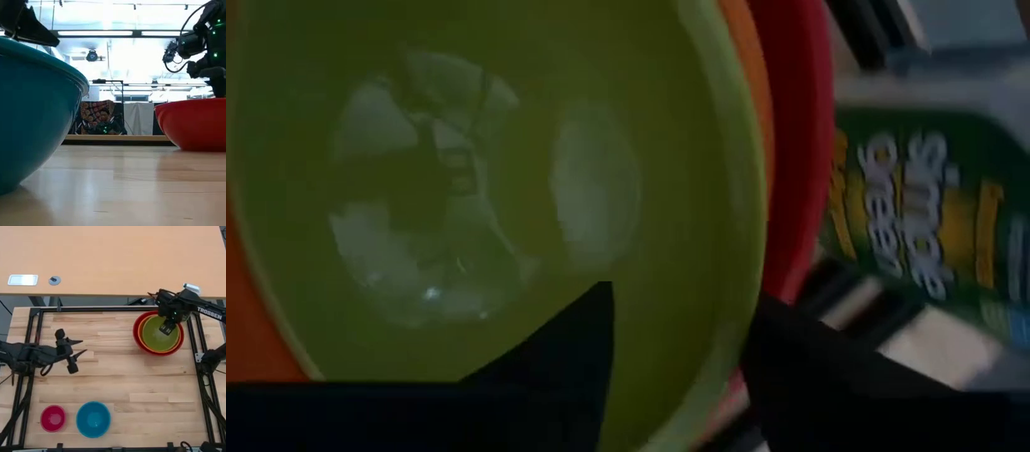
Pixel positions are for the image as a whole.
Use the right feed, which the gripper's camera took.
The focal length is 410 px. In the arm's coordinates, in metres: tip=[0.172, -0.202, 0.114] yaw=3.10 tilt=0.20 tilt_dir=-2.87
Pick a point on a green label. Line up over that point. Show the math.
Green label: at (916, 215)
Spot straight below the gripper: (657, 277)
Error right in the picture: about 0.105 m
Error up in the picture: about 0.010 m
Picture right, in the arm's axes = (cos(yaw), sin(yaw)) = (cos(3.10), sin(3.10)) = (-0.999, 0.042)
Picture up, in the arm's axes = (-sin(yaw), cos(yaw)) = (-0.042, -0.999)
Move = error right * picture right + error up * picture up = 0.105 * (-0.999, 0.042) + 0.010 * (-0.042, -0.999) = (-0.105, -0.006) m
New position = tip + move = (0.172, -0.202) + (-0.105, -0.006) = (0.067, -0.208) m
Distance to move = sqrt((-0.105)^2 + (-0.006)^2) = 0.105 m
Lined up to begin with (within 0.02 m)? 0.105 >= 0.02, so no
